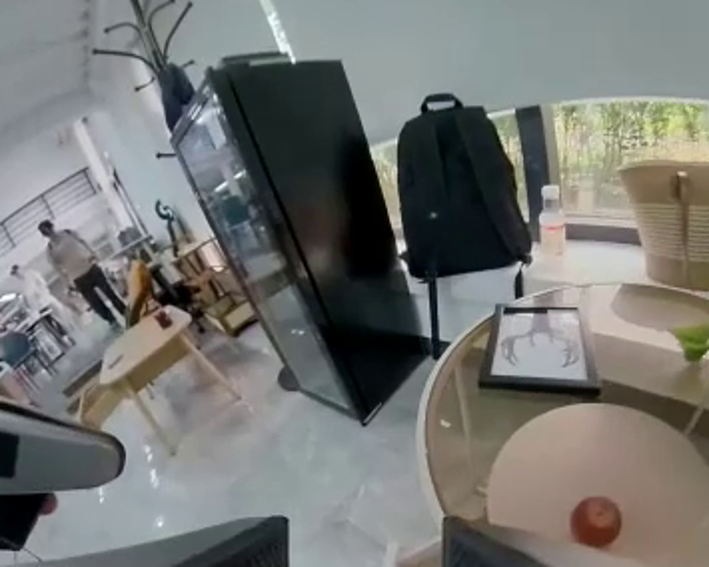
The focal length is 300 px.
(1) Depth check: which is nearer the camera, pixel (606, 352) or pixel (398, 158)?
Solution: pixel (606, 352)
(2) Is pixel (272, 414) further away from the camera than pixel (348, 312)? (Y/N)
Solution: Y
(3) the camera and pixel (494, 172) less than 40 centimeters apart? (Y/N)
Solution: N
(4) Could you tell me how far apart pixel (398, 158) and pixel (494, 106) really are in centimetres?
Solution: 33.8
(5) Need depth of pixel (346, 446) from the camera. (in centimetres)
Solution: 97.8
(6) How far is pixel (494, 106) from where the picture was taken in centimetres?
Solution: 87.9
